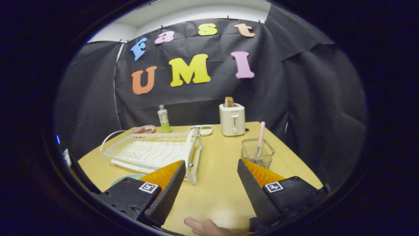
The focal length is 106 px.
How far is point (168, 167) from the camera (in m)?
0.112
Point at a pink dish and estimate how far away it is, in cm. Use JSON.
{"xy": [144, 129], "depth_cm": 72.4}
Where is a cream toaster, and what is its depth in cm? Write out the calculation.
Position in the image: (232, 118)
Edges: (219, 120), (244, 118)
Size in pixels = sqrt((244 - 219)^2 + (120 - 118)^2) = 25 px
Real size: about 13.3 cm
Depth = focal length * real size / size in pixels = 106 * 13.3 / 25 = 56.4 cm
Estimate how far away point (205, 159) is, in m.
0.387
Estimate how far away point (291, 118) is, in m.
0.774
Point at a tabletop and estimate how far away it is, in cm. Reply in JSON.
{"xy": [216, 193], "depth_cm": 20.2}
